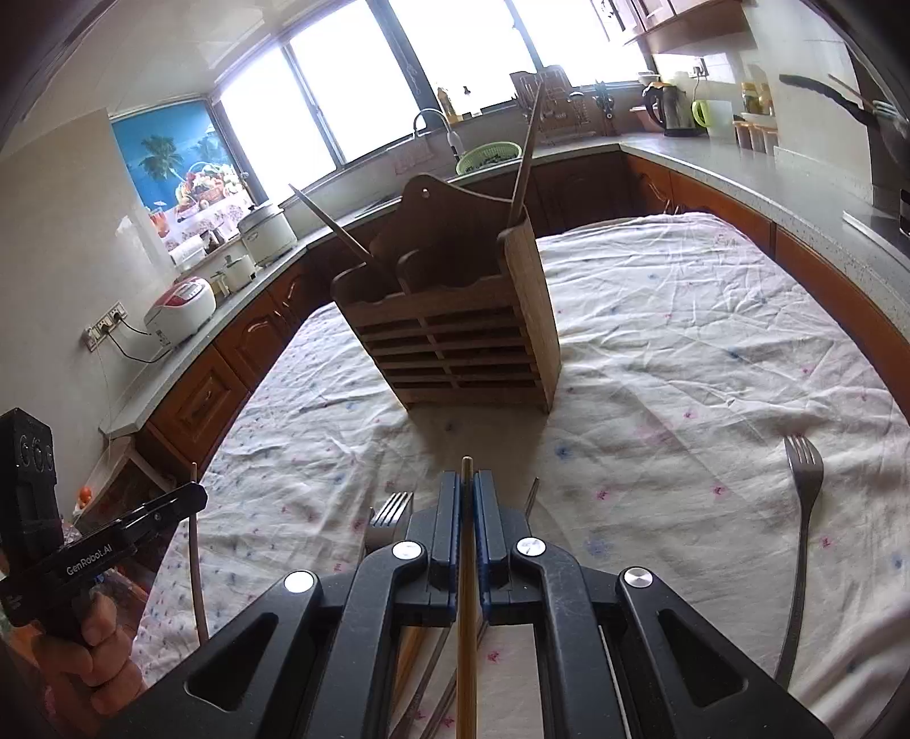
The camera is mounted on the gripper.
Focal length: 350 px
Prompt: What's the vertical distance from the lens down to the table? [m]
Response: 0.200

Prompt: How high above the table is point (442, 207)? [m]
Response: 0.153

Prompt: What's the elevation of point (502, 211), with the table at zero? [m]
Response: 0.139

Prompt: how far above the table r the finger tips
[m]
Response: 0.094

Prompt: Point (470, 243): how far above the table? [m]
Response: 0.121

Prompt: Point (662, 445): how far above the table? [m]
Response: 0.000

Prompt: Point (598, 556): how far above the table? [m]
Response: 0.000

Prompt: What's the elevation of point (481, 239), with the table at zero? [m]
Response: 0.122

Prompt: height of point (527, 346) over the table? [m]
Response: 0.063

